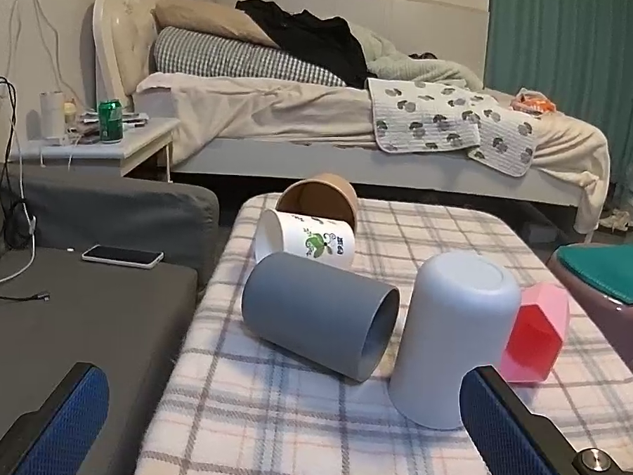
Operator: Do you know how wide the grey cup at [327, 315] is in cm?
Robot: around 6.5 centimeters
Operator: What would the grey cup at [327, 315] measure tip to tip in cm?
Robot: around 11.8 centimeters
Operator: I'd like to know the distance between the white cup at [281, 232] and the grey cup at [327, 315]. I need it in cm.
Robot: around 12.2 centimeters
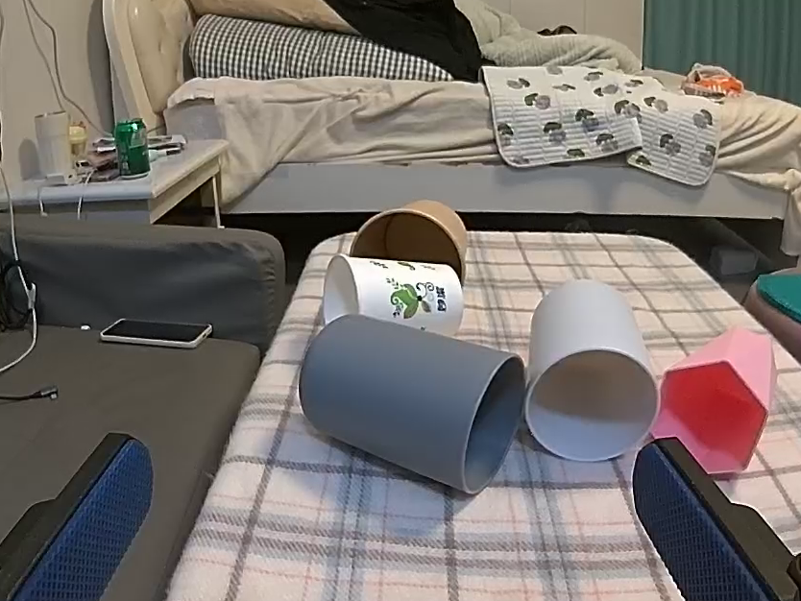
Operator: I'd like to know the distance between the grey cup at [436, 406] and the phone at [132, 328]. I need it in cm.
Robot: around 71.3 centimeters
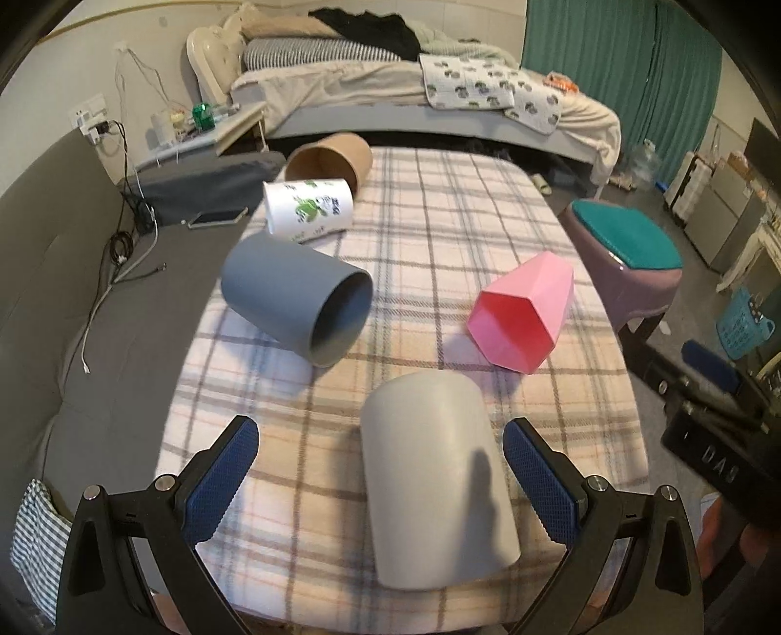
Operator: I'd like to know the distance between the printed white cup at [302, 210] and the brown paper cup at [318, 159]. I need it in cm.
Robot: around 10.3 centimeters
